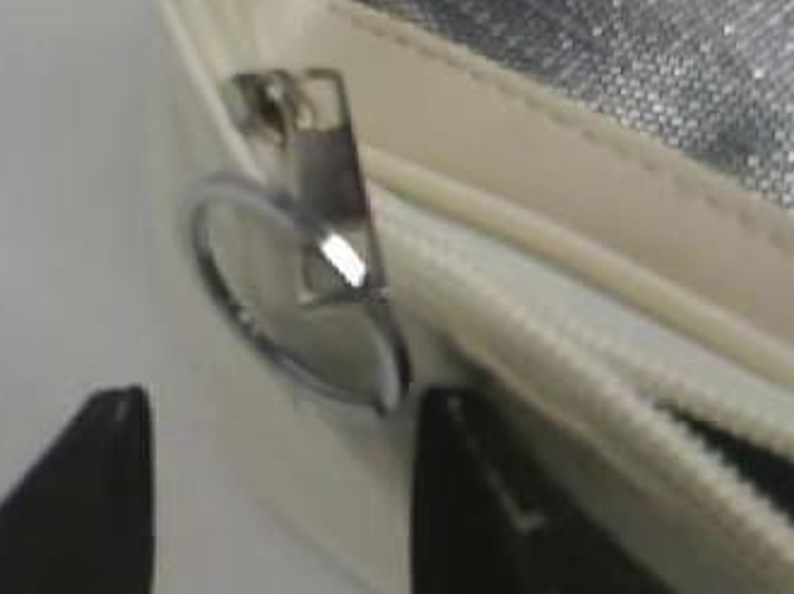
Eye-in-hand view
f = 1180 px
Q: Is the gap between the fingertips and the zipper near (619, 337) smaller than 6.9 cm?
A: Yes
